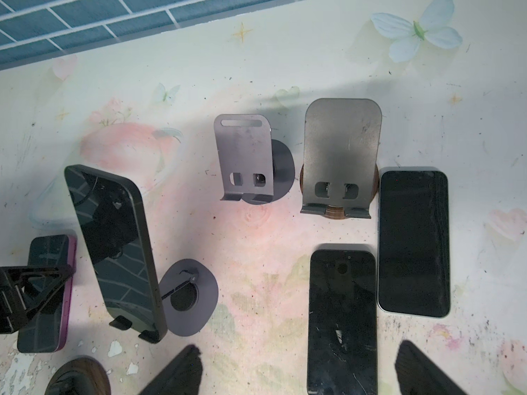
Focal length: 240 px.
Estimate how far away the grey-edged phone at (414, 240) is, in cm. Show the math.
Physical size ≈ 14.9 cm
Endpoints: (414, 168), (414, 314)
Size in the image = 314 - 168 = 146 px
Distance from the camera = focal length * physical size / size in the image = 240 * 14.9 / 146 = 24.5 cm
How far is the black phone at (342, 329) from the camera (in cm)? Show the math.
Physical size ≈ 7.2 cm
Endpoints: (308, 329), (377, 329)
Size in the image = 377 - 308 = 69 px
Distance from the camera = focal length * physical size / size in the image = 240 * 7.2 / 69 = 25.0 cm
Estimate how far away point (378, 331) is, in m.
0.254
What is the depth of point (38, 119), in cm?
41.1
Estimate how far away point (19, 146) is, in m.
0.407
